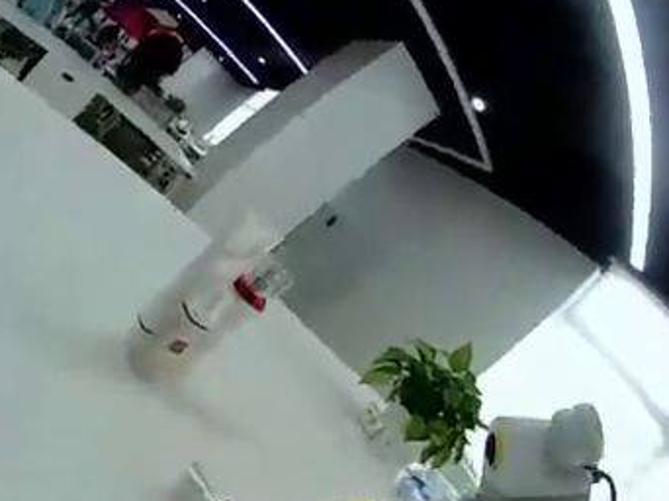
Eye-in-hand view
Relative to the camera, the point at (222, 333) sits at a depth of 38 centimetres.
Relative to the camera, the point at (18, 351) sits at a depth of 22 centimetres.
Relative to the camera, the point at (355, 192) sits at a depth of 404 centimetres.
Relative to the camera, the point at (6, 259) sits at a depth of 29 centimetres.
Relative to the camera, the point at (178, 390) sits at a depth of 39 centimetres.
Relative to the camera, the point at (419, 421) sits at a depth of 99 centimetres.
